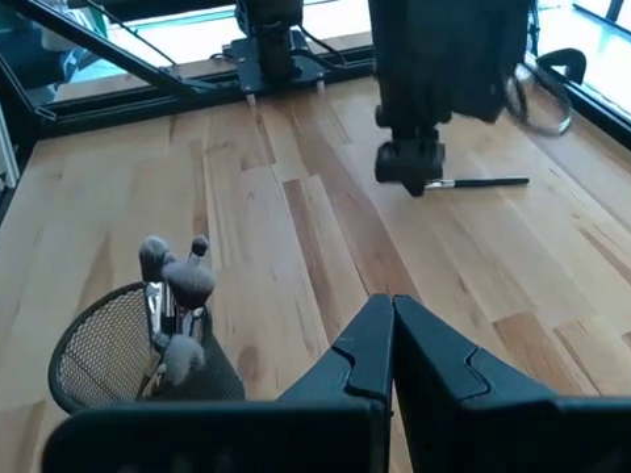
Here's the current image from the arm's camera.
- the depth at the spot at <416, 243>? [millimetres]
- 411 millimetres
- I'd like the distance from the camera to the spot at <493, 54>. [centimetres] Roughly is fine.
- 27 centimetres
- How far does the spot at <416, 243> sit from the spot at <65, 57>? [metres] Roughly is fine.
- 1.91 metres
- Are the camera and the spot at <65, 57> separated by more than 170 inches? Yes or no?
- no
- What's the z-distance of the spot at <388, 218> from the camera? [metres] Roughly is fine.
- 0.44 metres
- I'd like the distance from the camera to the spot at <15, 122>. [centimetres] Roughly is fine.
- 61 centimetres
